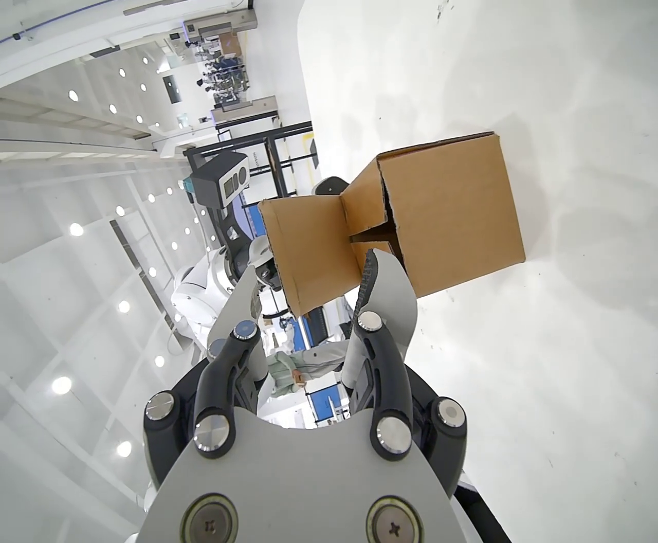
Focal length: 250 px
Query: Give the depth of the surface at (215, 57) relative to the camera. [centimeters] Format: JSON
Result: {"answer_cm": 412}
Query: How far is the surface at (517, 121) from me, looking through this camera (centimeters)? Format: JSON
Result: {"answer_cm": 12}
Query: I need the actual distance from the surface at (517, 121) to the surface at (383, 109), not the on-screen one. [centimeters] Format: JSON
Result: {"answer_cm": 15}
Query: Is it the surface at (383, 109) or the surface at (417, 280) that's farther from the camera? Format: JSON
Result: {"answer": "surface at (383, 109)"}
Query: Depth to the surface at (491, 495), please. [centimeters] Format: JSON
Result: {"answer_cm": 24}
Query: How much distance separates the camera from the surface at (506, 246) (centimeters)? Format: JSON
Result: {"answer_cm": 14}
